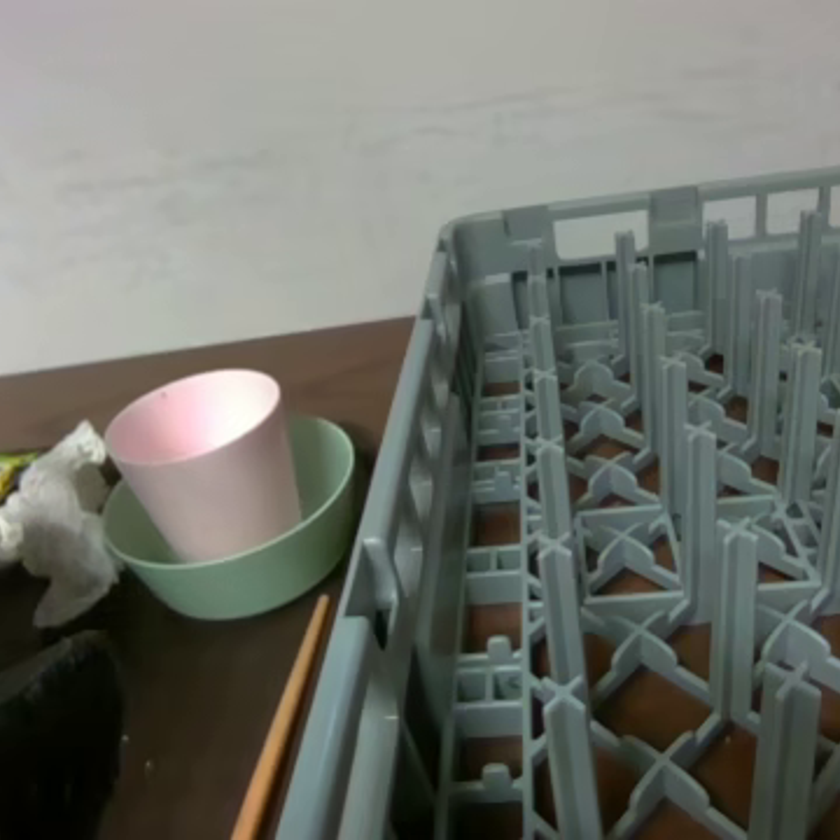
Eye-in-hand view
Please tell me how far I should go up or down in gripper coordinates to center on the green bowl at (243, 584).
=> 12.5 cm down.
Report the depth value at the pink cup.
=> 30.4 cm.
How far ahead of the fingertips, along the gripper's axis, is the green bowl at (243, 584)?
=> 18.7 cm.
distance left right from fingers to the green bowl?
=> 10.0 cm left.
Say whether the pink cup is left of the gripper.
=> Yes.
